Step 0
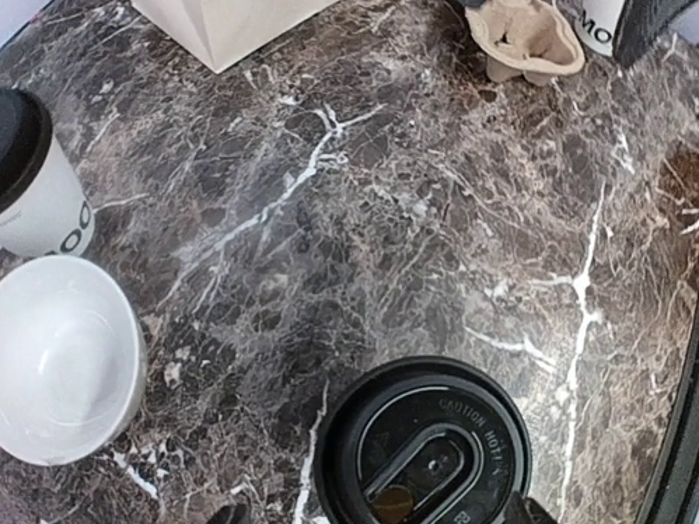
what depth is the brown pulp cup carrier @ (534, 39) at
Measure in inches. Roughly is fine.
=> 16 inches
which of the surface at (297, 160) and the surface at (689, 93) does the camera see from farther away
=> The surface at (689, 93)
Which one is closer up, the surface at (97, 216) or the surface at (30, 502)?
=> The surface at (30, 502)
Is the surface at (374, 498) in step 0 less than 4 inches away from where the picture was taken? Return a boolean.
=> False
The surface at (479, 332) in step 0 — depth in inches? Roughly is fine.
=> 12 inches
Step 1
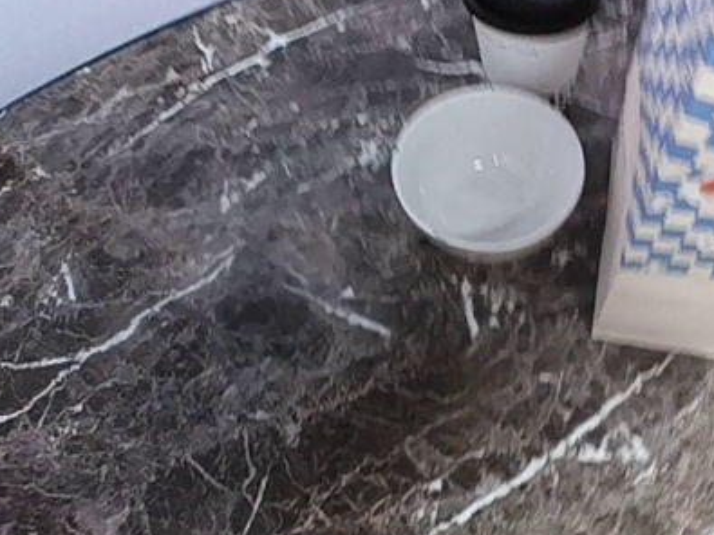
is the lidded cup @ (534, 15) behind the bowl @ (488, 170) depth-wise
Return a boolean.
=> False
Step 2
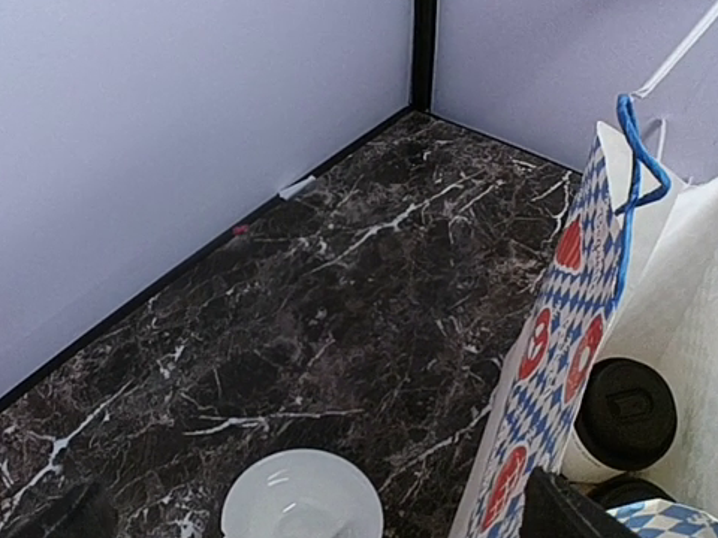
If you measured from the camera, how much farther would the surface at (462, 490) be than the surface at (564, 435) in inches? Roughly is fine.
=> 9 inches
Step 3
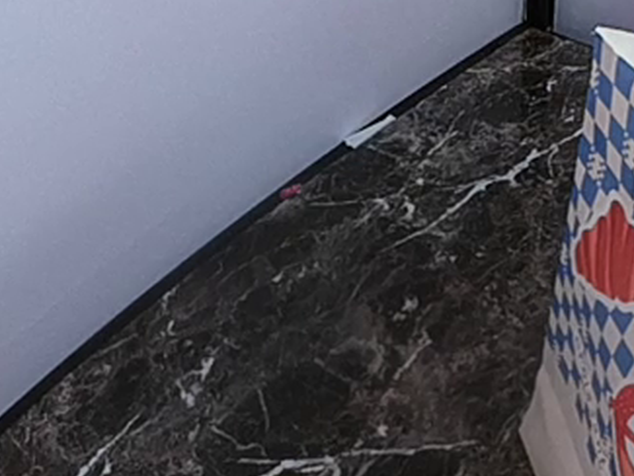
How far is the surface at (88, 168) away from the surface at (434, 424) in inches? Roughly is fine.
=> 12 inches
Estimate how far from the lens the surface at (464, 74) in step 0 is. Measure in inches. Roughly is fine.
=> 15 inches
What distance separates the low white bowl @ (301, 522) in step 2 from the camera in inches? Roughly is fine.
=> 15 inches
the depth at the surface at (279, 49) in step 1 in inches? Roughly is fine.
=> 21 inches
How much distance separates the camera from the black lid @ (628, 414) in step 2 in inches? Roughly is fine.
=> 13 inches
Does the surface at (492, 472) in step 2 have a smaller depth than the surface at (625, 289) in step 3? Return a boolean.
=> False
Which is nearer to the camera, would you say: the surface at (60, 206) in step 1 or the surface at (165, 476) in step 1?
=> The surface at (165, 476) in step 1
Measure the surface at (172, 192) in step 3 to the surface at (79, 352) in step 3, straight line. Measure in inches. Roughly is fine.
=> 6 inches
